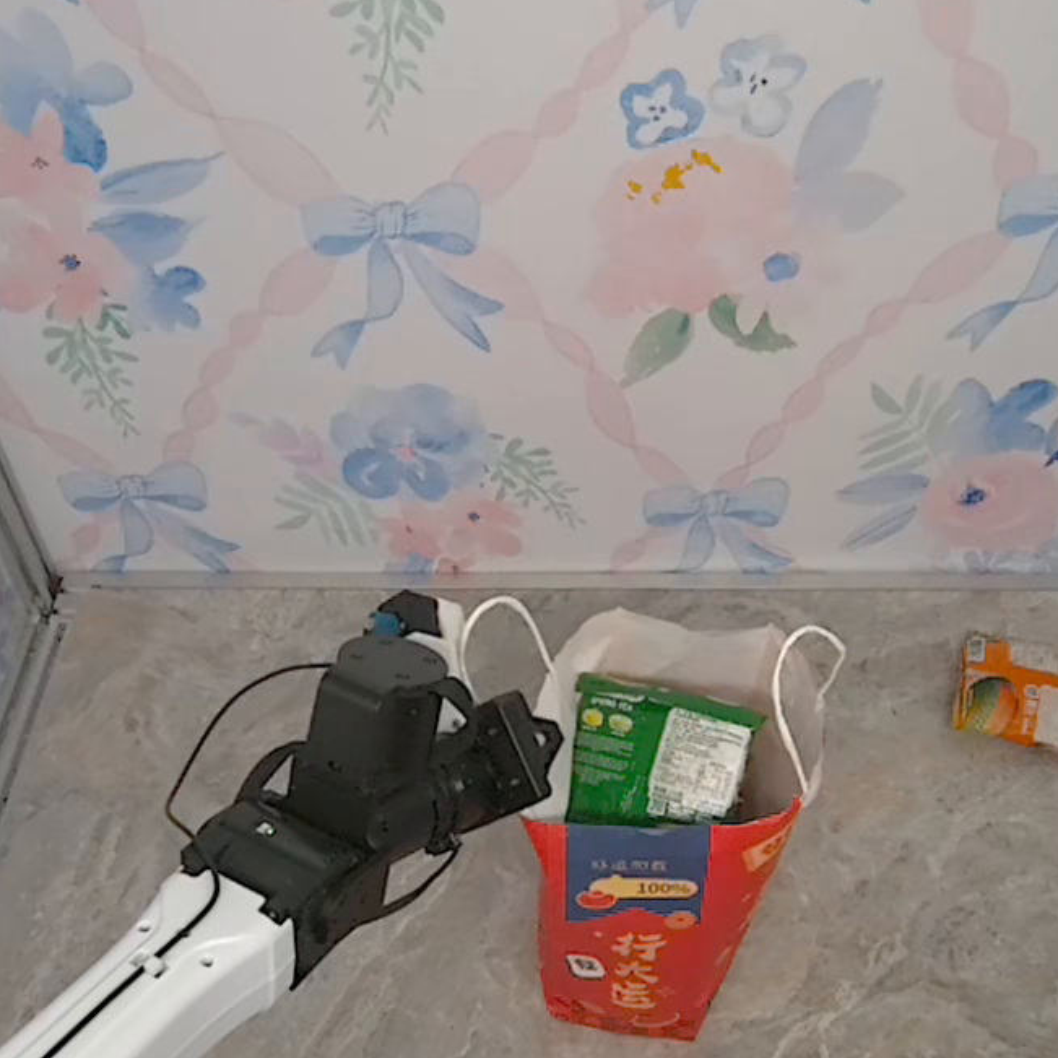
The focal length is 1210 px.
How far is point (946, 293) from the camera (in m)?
1.028
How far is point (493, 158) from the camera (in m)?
0.945
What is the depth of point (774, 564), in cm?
126.6
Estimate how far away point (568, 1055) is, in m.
0.916
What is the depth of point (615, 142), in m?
0.932
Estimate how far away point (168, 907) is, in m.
0.539
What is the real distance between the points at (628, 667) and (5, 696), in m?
0.672
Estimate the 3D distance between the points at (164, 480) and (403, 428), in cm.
24.3
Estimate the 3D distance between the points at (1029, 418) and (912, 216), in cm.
25.0
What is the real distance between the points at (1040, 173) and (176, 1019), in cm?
89.0
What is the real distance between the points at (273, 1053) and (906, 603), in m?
0.738
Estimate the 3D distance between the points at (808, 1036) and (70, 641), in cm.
79.6
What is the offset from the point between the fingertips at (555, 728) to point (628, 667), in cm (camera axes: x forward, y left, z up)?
7.9, -5.3, 4.3
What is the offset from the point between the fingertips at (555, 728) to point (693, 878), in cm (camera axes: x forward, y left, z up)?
-2.8, -8.8, -9.5
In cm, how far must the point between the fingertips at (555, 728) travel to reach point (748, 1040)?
31.0
